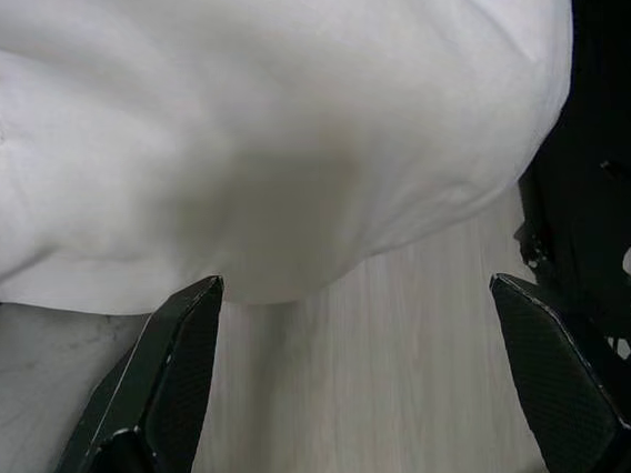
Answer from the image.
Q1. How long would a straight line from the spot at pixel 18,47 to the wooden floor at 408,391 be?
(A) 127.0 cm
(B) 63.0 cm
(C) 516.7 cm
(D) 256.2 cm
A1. B

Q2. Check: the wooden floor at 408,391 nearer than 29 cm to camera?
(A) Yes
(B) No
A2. B

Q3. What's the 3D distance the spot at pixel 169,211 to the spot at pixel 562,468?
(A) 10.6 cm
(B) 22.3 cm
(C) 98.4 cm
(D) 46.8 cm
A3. A

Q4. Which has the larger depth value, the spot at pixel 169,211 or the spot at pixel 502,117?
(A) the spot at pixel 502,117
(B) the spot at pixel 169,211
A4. A

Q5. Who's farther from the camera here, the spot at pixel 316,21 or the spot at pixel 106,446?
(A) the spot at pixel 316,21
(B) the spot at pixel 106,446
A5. A

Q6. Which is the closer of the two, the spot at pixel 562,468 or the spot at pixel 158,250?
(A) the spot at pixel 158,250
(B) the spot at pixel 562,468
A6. B

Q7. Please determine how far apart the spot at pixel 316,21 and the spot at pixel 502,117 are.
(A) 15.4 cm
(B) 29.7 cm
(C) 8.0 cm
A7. C

